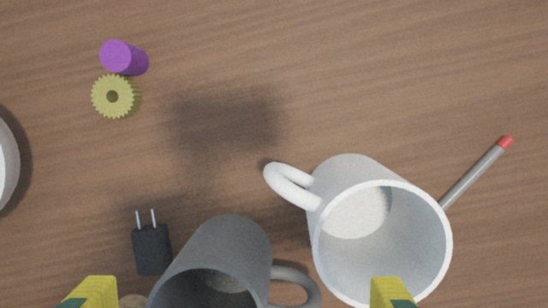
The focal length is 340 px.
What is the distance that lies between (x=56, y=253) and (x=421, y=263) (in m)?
0.29

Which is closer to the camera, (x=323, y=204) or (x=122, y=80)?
(x=323, y=204)

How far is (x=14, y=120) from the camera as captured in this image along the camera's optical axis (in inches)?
11.02

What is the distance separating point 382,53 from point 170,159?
0.610ft

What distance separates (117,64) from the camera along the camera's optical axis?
239 mm

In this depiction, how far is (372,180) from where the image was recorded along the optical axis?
175 millimetres

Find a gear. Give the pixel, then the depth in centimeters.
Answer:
(110, 96), 26.3 centimeters

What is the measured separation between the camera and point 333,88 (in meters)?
0.27

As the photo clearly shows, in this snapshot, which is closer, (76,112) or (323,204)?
(323,204)

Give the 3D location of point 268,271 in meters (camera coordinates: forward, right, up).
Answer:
(0.241, -0.004, -0.083)

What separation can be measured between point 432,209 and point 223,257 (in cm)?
12.0

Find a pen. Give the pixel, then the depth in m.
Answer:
(475, 172), 0.261 m

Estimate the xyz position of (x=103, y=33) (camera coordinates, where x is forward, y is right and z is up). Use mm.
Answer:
(267, -133, 94)

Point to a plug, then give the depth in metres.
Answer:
[151, 245], 0.269 metres

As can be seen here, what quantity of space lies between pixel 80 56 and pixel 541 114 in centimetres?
36.0

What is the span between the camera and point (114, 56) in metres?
0.24

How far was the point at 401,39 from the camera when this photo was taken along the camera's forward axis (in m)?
0.26

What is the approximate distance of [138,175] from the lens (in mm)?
282

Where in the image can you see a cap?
(123, 58)

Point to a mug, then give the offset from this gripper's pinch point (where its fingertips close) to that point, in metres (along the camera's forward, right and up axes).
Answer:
[367, 226], offset (0.176, 0.084, -0.017)

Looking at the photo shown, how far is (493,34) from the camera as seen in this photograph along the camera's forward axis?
0.835ft
